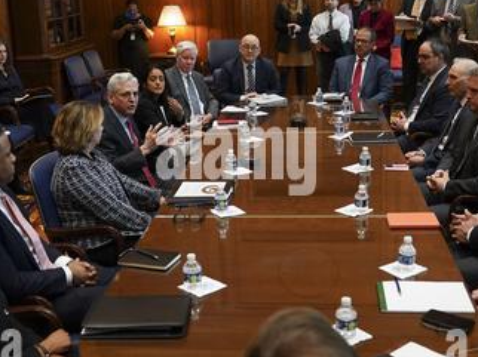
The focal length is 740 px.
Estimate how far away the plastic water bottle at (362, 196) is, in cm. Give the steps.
Opposite edges: (361, 184), (361, 208)
True span ≈ 10.6 cm
Apparent span = 208 − 184 = 24 px
Depth = focal length × true span ÷ apparent span = 740 × 10.6 ÷ 24 = 326.8 cm
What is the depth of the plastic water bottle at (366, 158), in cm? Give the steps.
Opposite edges: (365, 145), (365, 167)
True span ≈ 11.8 cm
Apparent span = 167 − 145 = 22 px
Depth = focal length × true span ÷ apparent span = 740 × 11.8 ÷ 22 = 396.9 cm
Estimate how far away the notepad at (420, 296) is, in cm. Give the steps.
Opposite edges: (378, 296), (469, 296)
True span ≈ 29.8 cm
Apparent span = 469 − 378 = 91 px
Depth = focal length × true span ÷ apparent span = 740 × 29.8 ÷ 91 = 242.3 cm
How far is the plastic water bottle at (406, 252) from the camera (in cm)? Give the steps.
Opposite edges: (409, 235), (406, 269)
True span ≈ 12.3 cm
Apparent span = √((409 − 406)² + (269 − 235)²) = 34 px
Depth = focal length × true span ÷ apparent span = 740 × 12.3 ÷ 34 = 267.7 cm
